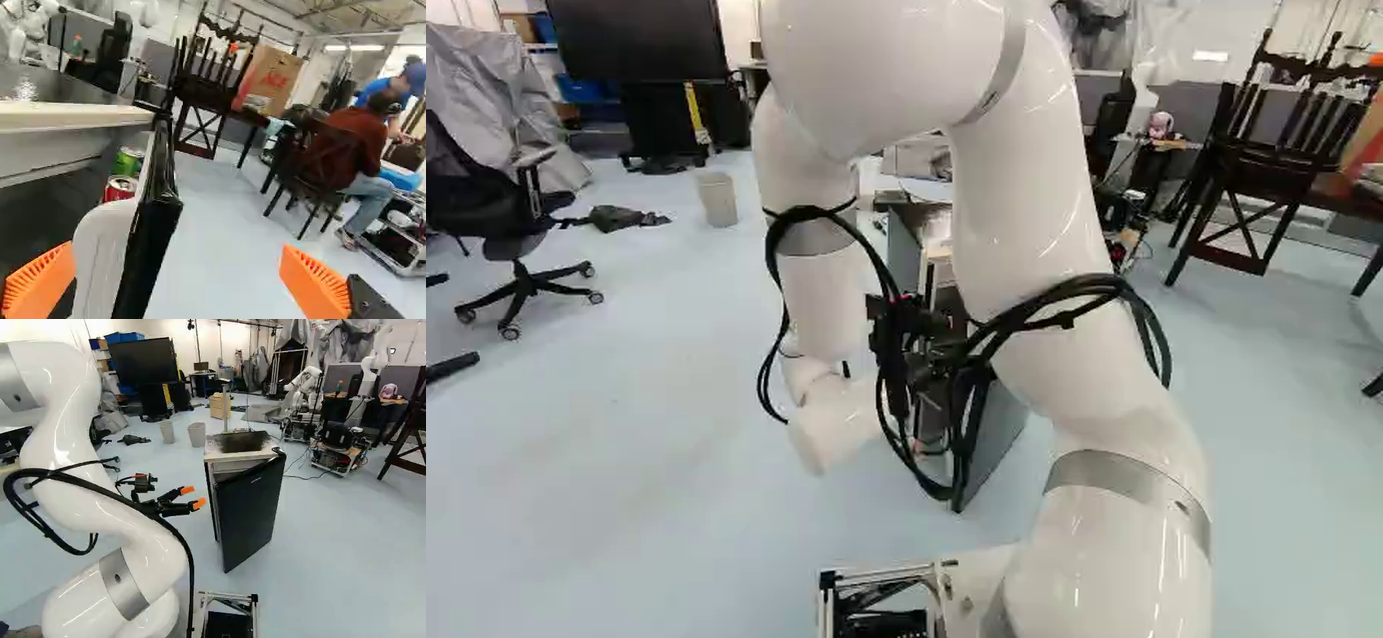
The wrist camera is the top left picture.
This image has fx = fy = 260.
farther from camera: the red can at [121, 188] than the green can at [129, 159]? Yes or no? No
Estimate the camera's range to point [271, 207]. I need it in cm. Around 236.0cm
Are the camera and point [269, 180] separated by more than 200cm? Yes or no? Yes
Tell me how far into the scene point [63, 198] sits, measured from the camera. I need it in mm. Around 458mm
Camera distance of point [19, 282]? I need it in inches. Around 4.6in
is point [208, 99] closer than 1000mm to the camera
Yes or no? No
